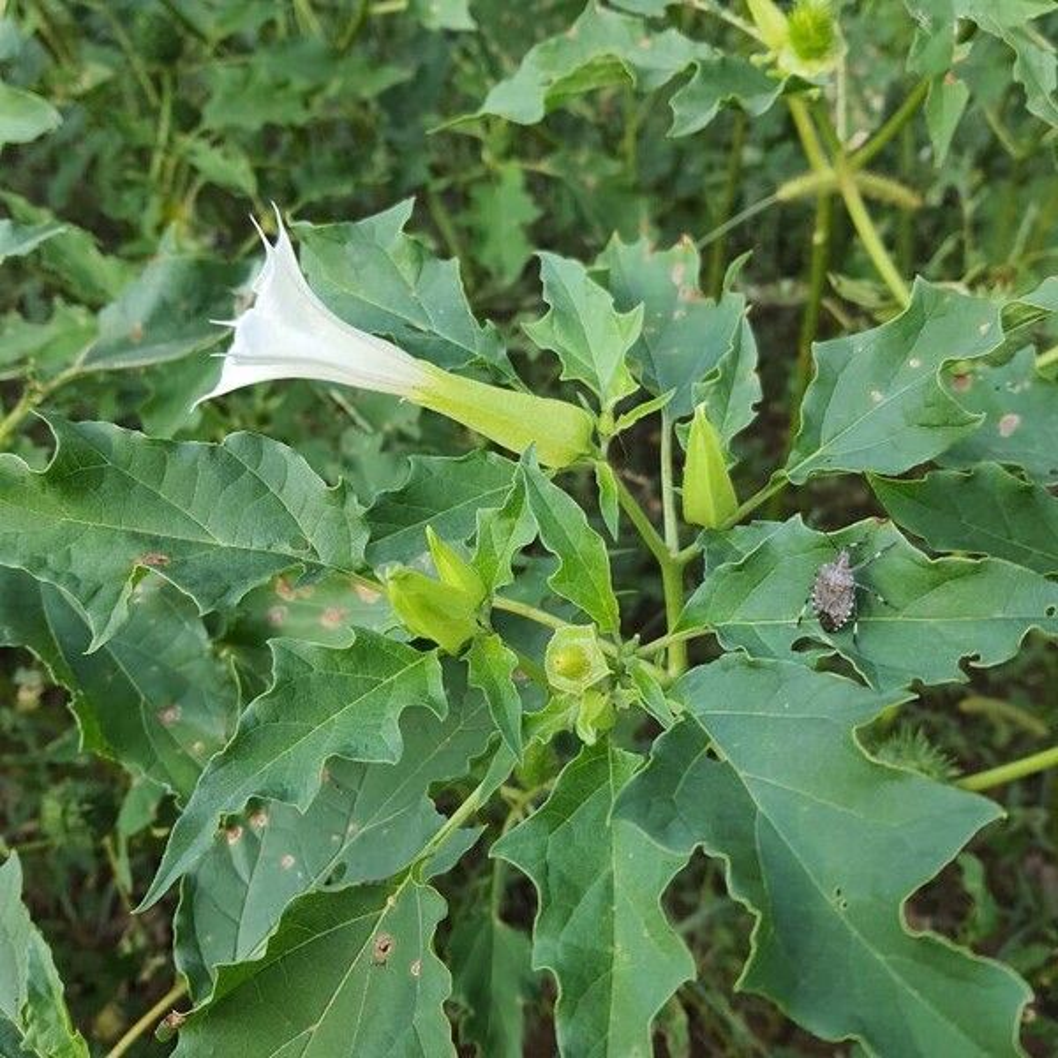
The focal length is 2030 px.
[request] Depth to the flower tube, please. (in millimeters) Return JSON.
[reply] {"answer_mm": 418}
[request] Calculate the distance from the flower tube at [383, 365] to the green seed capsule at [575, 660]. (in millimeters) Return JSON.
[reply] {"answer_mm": 76}
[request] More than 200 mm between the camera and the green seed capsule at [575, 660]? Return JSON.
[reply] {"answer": true}
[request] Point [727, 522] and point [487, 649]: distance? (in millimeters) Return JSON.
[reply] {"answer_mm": 64}
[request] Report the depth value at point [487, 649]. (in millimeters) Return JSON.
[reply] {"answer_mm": 391}
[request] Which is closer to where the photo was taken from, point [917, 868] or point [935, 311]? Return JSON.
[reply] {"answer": "point [917, 868]"}
